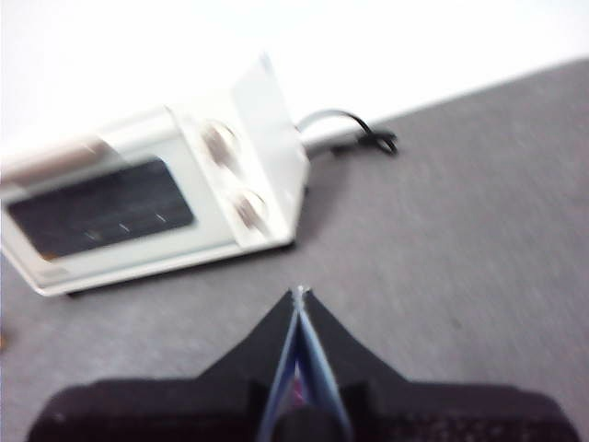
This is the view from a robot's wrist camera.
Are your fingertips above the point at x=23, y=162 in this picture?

No.

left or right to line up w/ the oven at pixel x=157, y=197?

My answer: left.

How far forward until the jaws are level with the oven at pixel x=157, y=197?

13 in in the pointing direction.

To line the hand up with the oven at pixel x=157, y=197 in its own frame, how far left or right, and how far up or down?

It's 6 in to the left and 3 in down in the gripper's frame.

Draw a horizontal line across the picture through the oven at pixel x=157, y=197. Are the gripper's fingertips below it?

Yes.

